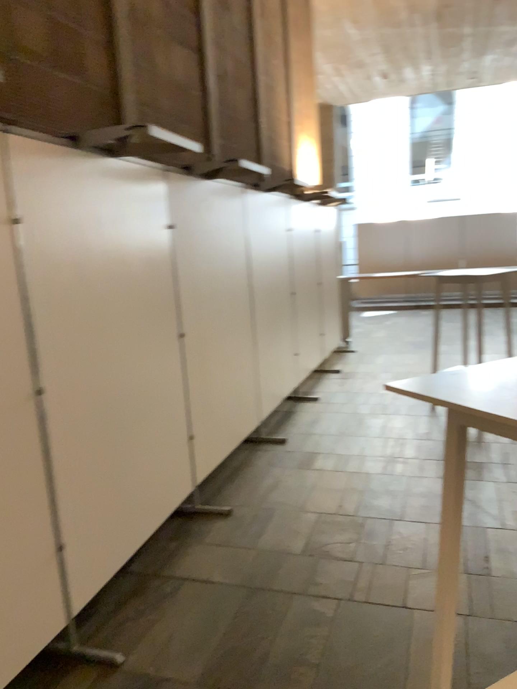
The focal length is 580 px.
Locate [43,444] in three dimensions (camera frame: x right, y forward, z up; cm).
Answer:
(-77, 208, -39)

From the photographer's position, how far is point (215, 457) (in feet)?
12.3

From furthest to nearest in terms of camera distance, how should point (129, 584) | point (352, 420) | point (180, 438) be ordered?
point (352, 420) > point (180, 438) > point (129, 584)

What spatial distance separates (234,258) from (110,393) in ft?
5.67

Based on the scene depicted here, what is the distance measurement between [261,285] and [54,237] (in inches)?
91.0

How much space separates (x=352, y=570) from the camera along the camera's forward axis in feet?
8.74

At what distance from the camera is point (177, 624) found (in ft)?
7.82

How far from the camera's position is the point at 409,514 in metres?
3.20

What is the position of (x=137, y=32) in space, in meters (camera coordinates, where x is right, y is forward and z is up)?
(-0.66, 3.16, 1.67)

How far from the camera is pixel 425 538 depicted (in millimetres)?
2932

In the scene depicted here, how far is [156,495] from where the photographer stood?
299cm

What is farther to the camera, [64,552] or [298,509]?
[298,509]

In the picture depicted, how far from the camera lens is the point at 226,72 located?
4.24 m

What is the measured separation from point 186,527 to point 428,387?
7.60 feet

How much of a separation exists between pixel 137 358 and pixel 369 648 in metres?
1.58

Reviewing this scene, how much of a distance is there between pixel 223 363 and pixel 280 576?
1548 mm

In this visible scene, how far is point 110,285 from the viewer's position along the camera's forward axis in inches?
99.6

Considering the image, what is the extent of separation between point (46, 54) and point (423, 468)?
3163mm

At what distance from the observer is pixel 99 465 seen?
2.44 meters

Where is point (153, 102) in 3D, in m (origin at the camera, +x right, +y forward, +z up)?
(-0.62, 3.48, 1.41)

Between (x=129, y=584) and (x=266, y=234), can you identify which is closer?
(x=129, y=584)

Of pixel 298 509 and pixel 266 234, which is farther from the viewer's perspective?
pixel 266 234

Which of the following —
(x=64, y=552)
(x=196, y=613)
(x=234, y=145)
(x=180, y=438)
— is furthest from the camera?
(x=234, y=145)
